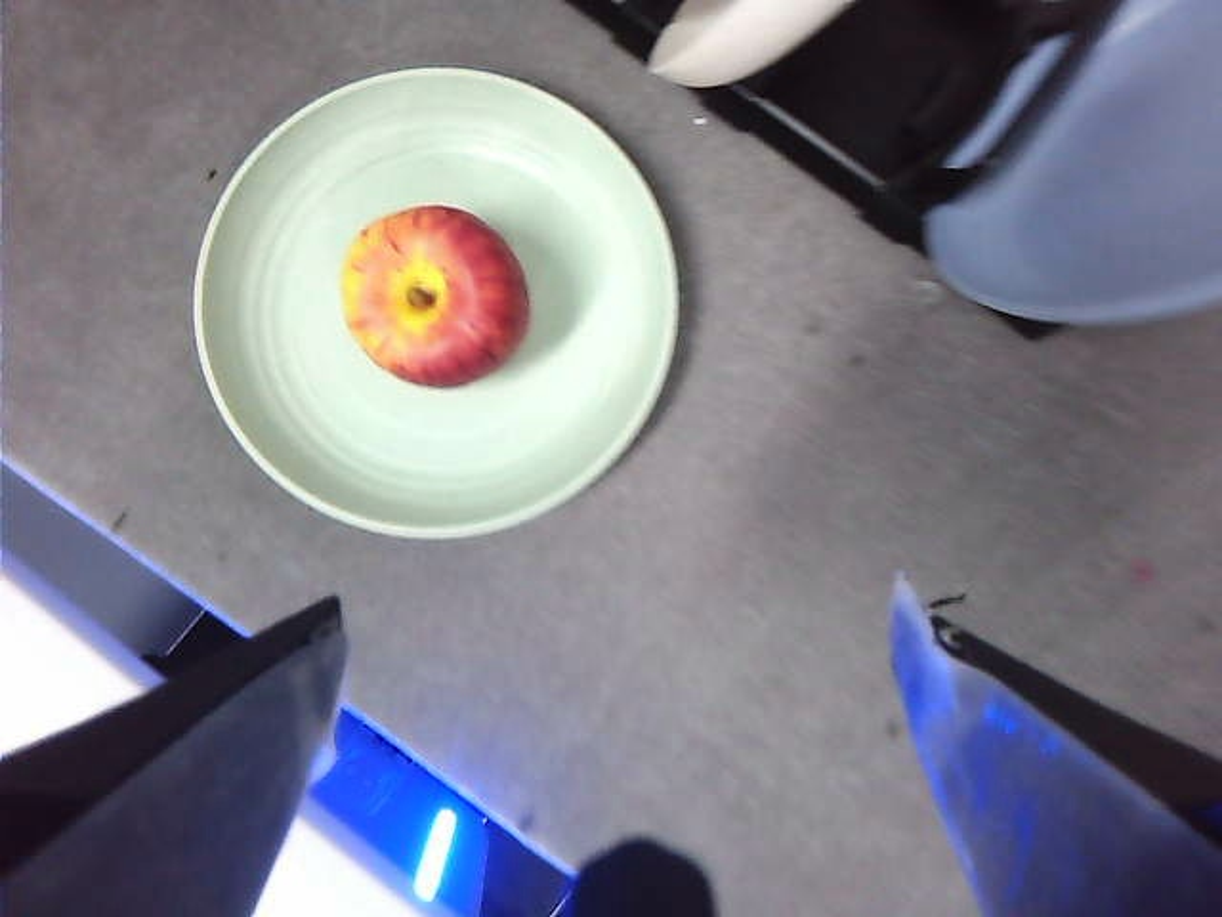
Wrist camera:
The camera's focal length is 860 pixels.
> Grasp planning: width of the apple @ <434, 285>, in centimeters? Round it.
Close to 7 cm.
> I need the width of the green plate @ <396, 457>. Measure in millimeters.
Probably around 203 mm.
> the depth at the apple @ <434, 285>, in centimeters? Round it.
Estimated at 33 cm.
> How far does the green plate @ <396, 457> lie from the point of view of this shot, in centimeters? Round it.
Roughly 38 cm from the viewpoint.
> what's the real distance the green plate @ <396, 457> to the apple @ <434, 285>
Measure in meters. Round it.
Best guess: 0.09 m.
